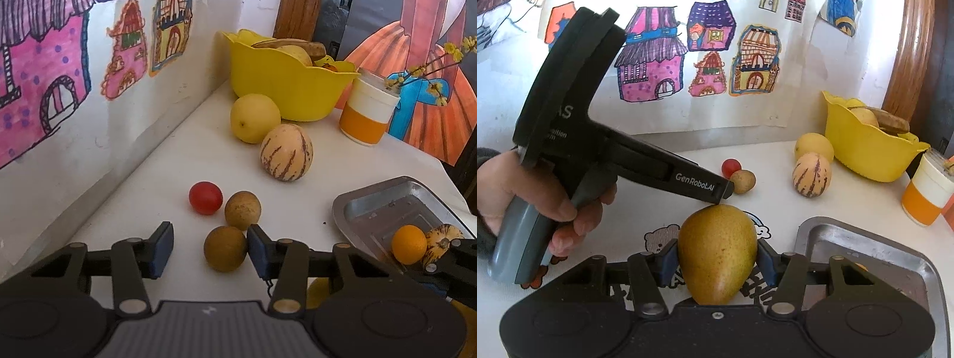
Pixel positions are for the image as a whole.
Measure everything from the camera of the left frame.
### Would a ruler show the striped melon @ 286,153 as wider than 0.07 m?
no

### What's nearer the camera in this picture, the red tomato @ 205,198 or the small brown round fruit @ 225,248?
small brown round fruit

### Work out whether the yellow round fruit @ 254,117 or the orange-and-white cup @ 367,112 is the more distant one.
orange-and-white cup

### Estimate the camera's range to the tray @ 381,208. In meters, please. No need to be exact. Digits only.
0.24

